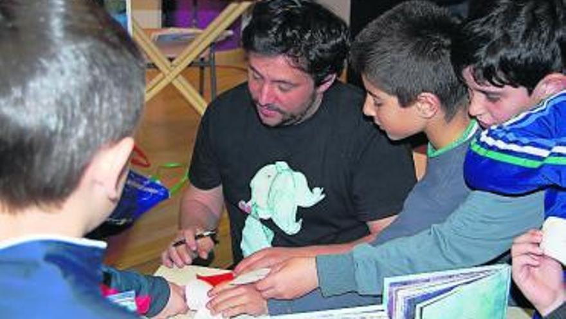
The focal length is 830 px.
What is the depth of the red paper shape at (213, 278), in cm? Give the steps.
Edges: (197, 278), (234, 275)
Actual size ≈ 6.3 cm
Size in the image = √((234 - 197)² + (278 - 275)²) = 37 px
Depth = focal length × actual size / size in the image = 830 × 6.3 / 37 = 141.3 cm
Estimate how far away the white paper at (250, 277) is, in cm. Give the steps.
Edges: (229, 283), (270, 270)
Actual size ≈ 7.4 cm
Size in the image = √((270 - 229)² + (283 - 270)²) = 43 px
Depth = focal length × actual size / size in the image = 830 × 7.4 / 43 = 142.8 cm
